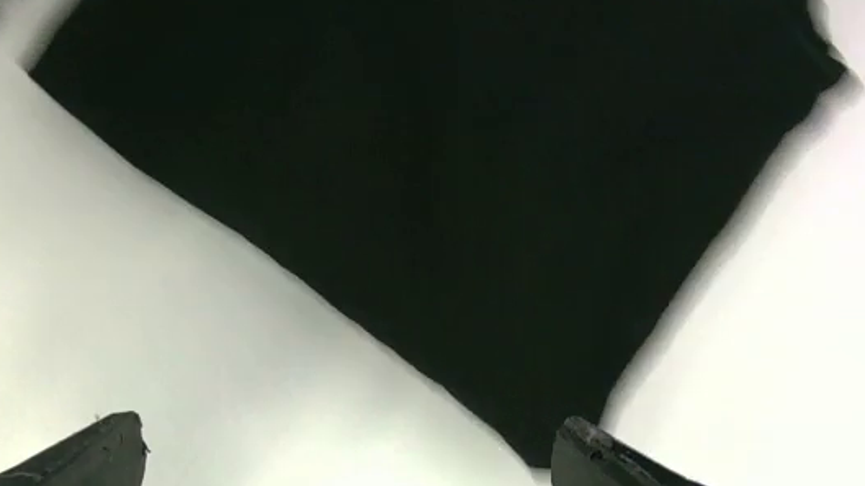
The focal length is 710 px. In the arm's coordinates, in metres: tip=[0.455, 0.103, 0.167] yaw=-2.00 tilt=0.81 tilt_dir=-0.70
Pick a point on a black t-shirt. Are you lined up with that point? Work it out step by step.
Black t-shirt: at (479, 131)
Spot straight below the gripper: (242, 358)
Offset right in the image ≈ 0.101 m
Offset up in the image ≈ 0.096 m
Image right, in the arm's axes = (cos(yaw), sin(yaw)) = (cos(-2.00), sin(-2.00)) = (-0.416, -0.909)
Image up, in the arm's axes = (-sin(yaw), cos(yaw)) = (0.909, -0.416)
Move = offset right × image right + offset up × image up = 0.101 × (-0.416, -0.909) + 0.096 × (0.909, -0.416) = (0.045, -0.132) m
Target = tip + move = (0.455, 0.103) + (0.045, -0.132) = (0.500, -0.029) m
Distance to move = √(0.045² + (-0.132)²) = 0.139 m
Lined up (within 0.02 m)? 0.139 ≥ 0.02, so no
